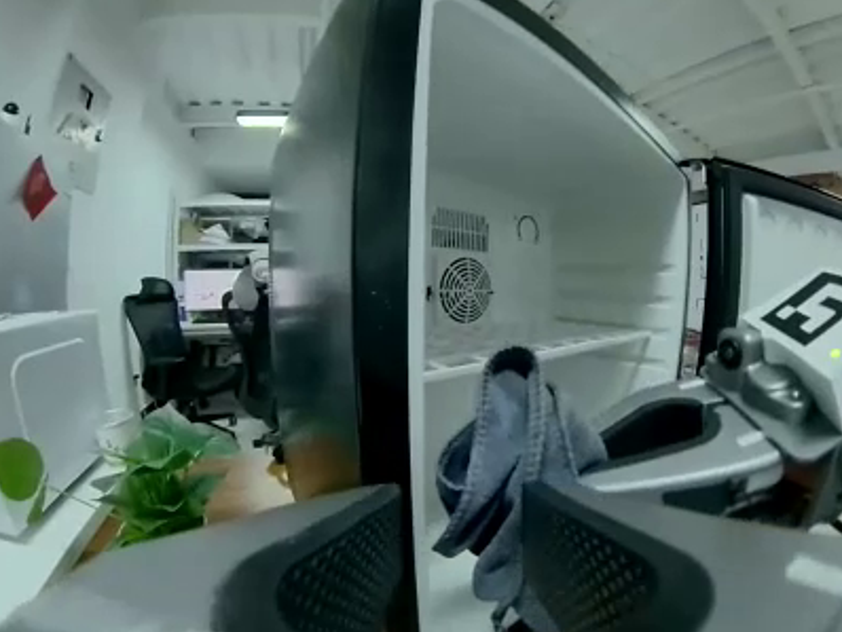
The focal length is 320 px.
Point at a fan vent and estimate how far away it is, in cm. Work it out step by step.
Pixel: (462, 290)
Edge pixels: (465, 258), (465, 322)
Span in pixels = 322 - 258 = 64 px
Real span: about 7.9 cm
Distance = focal length * real span / span in pixels = 320 * 7.9 / 64 = 39.5 cm
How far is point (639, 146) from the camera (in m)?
0.26
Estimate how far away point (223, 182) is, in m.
3.00
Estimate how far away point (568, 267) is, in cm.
47.0
